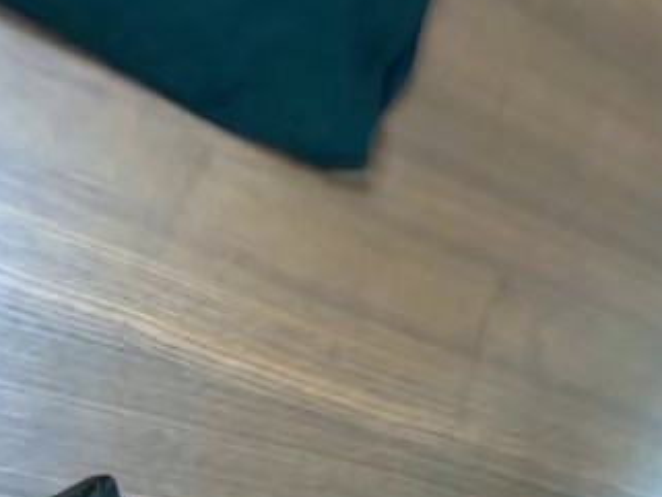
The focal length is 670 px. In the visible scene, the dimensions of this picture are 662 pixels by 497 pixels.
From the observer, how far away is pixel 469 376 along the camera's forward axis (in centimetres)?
34.1

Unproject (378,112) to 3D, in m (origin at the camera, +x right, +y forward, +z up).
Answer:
(0.025, 0.347, 0.070)

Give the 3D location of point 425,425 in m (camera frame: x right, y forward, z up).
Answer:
(0.047, 0.326, -0.088)

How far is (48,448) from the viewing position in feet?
0.914

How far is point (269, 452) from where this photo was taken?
11.87 inches

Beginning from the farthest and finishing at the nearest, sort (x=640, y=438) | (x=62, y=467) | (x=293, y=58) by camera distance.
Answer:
(x=640, y=438)
(x=293, y=58)
(x=62, y=467)

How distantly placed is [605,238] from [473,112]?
0.373 feet

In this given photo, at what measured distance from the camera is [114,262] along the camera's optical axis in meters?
0.308

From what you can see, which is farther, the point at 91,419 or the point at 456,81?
the point at 456,81

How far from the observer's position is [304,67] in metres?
0.331

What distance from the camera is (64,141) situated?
31.7cm

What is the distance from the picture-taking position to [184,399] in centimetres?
29.8

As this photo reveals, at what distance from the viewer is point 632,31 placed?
460 millimetres

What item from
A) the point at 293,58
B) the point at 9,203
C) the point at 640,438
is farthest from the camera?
the point at 640,438

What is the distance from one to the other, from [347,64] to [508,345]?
0.168 m

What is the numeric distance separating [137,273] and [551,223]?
0.229 meters

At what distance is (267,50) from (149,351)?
14.7cm

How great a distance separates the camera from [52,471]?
0.908ft

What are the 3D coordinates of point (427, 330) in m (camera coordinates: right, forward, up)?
(0.050, 0.342, -0.043)

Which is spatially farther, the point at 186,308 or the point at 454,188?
the point at 454,188

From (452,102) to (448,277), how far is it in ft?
0.354

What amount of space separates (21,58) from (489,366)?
26.1 centimetres

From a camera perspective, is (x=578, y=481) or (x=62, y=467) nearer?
(x=62, y=467)
